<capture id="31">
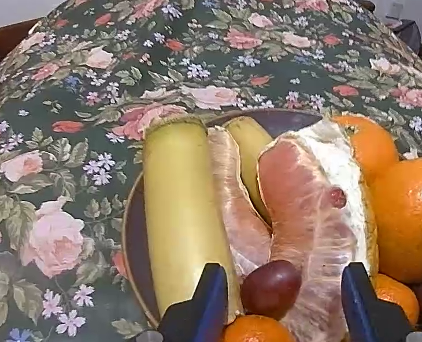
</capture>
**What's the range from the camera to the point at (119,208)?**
about 8.3 in

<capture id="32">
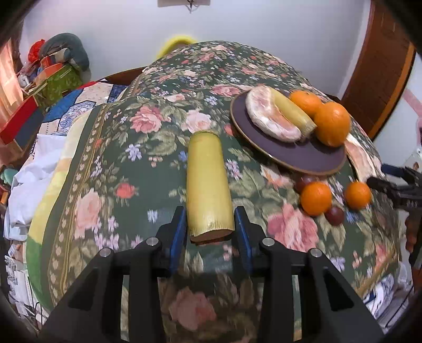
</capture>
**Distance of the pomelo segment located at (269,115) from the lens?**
about 7.9 in

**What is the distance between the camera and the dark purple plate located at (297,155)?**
about 7.5 in

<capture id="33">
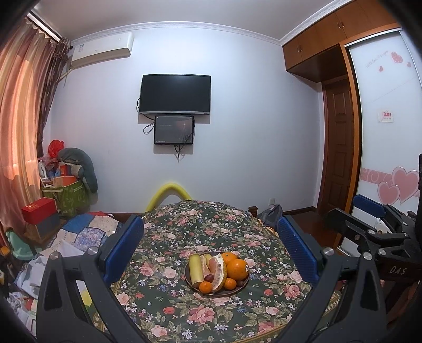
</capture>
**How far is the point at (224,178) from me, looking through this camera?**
about 71.1 in

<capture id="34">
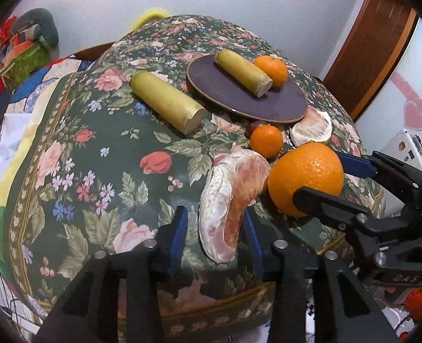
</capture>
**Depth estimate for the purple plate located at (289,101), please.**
about 9.4 in

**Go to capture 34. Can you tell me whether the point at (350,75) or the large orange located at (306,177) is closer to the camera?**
the large orange located at (306,177)

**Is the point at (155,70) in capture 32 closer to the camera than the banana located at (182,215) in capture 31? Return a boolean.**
false

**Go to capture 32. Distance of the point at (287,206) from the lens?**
about 5.8 in

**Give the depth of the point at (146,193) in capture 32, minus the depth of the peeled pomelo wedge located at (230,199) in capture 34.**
1.1 in

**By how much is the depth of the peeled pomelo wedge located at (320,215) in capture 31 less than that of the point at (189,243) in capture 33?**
19.3 in

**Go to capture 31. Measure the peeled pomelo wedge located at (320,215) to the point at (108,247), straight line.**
about 4.7 in

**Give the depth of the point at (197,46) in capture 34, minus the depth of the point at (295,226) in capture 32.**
9.7 in

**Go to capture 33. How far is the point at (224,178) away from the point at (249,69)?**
about 53.5 in

